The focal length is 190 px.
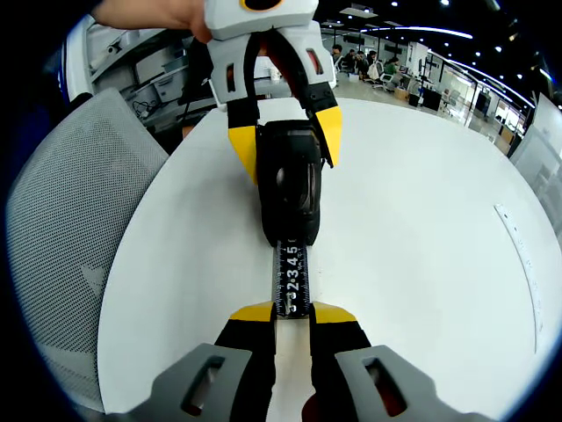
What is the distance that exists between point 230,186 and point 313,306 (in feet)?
0.542

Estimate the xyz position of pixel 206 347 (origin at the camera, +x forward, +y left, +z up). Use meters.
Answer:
(0.055, 0.032, -0.052)

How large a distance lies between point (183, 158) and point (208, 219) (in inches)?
6.41

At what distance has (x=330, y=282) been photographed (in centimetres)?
13.6

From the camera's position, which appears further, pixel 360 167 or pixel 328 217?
pixel 360 167

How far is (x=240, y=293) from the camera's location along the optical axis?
0.438ft

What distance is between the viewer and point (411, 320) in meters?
0.107

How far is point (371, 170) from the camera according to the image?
22.2cm

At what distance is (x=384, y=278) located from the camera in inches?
5.28

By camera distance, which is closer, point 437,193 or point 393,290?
point 393,290

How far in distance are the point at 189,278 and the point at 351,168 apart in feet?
0.727

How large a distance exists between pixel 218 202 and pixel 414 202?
22.9 centimetres

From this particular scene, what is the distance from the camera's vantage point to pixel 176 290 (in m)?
0.133

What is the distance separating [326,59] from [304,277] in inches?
6.56

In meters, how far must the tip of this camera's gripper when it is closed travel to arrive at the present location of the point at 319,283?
0.024

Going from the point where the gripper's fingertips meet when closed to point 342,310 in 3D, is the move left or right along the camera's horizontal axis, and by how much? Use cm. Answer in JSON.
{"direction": "right", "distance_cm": 2.5}

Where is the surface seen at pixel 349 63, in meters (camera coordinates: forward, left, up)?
(3.989, -1.851, 4.564)

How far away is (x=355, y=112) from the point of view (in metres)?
0.370

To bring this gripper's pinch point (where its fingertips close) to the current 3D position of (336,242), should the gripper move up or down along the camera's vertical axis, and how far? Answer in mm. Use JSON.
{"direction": "up", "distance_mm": 38}

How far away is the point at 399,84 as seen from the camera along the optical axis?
3.369m

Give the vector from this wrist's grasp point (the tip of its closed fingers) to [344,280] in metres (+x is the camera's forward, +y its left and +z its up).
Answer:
(0.011, -0.040, 0.010)

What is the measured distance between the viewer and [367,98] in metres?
3.024

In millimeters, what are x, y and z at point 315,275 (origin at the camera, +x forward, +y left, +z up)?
(141, -22, -47)

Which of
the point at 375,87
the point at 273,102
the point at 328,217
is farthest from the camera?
the point at 375,87

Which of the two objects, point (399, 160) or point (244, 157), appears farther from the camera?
point (399, 160)

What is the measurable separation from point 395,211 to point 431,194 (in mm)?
78

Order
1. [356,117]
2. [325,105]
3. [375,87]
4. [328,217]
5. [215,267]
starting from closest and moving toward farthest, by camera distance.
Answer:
[325,105] → [215,267] → [328,217] → [356,117] → [375,87]
